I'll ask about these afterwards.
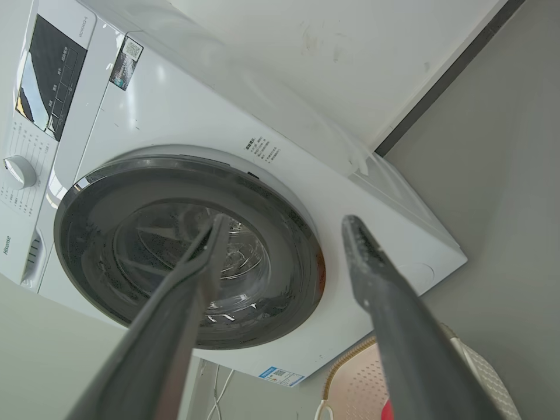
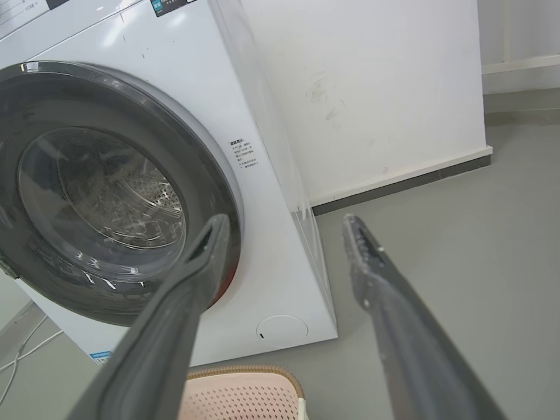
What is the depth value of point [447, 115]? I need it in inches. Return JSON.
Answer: {"value_in": 40}
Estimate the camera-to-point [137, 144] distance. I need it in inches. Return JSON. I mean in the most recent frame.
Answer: {"value_in": 16}
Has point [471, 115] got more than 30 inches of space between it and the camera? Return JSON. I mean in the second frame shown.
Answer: {"value": true}
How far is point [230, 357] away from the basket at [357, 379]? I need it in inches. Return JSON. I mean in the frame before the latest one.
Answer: {"value_in": 14}
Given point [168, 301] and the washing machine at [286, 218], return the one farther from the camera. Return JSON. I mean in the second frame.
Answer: {"value": "washing machine at [286, 218]"}
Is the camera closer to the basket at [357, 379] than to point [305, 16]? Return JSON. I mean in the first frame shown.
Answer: {"value": true}
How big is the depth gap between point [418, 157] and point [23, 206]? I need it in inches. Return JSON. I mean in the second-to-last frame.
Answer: {"value_in": 17}
